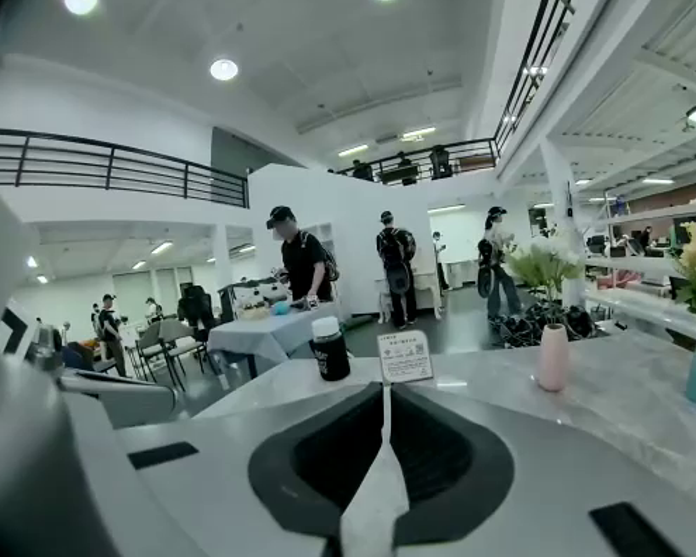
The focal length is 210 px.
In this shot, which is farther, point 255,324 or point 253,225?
point 253,225

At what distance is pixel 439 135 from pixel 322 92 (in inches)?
122.33

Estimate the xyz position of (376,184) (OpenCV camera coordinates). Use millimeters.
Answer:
(458, -1656, 3548)

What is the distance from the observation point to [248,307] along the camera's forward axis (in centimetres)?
162.3

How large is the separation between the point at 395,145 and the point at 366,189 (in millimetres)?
2690

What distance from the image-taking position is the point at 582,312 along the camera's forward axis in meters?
1.403

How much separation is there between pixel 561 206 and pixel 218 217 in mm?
5610

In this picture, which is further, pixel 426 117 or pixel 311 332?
pixel 426 117

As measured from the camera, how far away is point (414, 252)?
10.231 feet

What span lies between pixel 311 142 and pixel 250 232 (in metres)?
3.478

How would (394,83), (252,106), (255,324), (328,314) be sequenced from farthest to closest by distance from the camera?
(252,106), (394,83), (328,314), (255,324)

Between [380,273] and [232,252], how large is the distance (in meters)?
3.400

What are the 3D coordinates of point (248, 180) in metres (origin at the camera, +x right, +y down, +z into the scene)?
(-2.290, -2.160, 4.452)

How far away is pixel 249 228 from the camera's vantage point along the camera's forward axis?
4396 mm

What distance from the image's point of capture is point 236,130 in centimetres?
411.1

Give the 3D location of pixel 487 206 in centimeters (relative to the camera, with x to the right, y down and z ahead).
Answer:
(328.2, -178.8, 425.2)

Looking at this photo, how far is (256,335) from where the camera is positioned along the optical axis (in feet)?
3.929

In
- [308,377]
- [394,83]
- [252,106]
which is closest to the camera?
[308,377]

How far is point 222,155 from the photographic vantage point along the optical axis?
4259 millimetres

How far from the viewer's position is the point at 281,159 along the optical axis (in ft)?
17.785

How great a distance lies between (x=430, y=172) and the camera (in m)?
4.467

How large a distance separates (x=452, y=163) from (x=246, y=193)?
477.6 cm

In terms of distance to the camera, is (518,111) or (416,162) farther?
(416,162)
